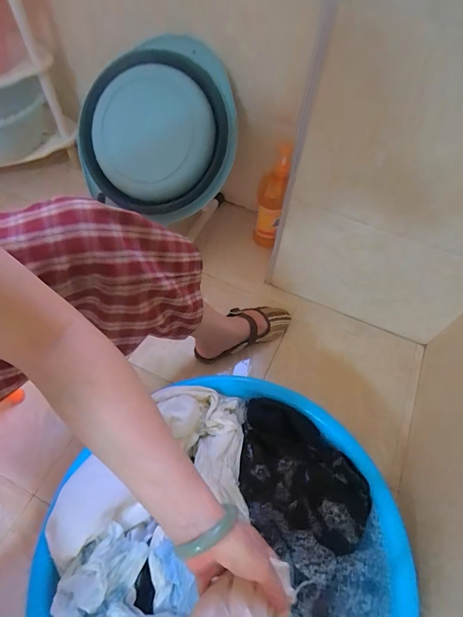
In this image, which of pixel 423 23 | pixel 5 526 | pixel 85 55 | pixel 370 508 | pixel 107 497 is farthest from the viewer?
pixel 85 55

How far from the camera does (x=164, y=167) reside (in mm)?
798

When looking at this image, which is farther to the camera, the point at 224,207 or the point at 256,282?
the point at 224,207

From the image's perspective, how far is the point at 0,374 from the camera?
1.458 feet

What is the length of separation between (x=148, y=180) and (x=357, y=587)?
0.826m

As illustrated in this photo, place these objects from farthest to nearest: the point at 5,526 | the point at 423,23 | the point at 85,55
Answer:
the point at 85,55
the point at 5,526
the point at 423,23

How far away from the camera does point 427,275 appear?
2.228ft

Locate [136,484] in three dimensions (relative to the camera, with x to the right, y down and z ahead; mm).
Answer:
(-86, 160, 315)

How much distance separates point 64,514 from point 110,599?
115 mm

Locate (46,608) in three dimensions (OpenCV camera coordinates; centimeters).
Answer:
(-22.4, 36.4, 42.2)

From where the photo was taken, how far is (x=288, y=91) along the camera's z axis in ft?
2.153

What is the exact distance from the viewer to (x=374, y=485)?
0.529 m

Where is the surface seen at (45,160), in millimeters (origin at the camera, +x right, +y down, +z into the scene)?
(-576, -458, 1077)

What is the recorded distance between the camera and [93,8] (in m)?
0.789

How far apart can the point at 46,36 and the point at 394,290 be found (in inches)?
41.22

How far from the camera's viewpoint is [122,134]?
0.781 m

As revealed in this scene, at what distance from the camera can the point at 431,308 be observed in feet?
2.419

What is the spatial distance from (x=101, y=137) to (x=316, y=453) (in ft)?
2.545

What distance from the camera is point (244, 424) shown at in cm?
57.3

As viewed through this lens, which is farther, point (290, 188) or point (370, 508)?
point (290, 188)

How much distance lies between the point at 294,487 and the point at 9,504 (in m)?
0.517

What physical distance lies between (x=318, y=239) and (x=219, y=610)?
62.2 cm

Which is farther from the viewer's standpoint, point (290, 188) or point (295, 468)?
point (290, 188)
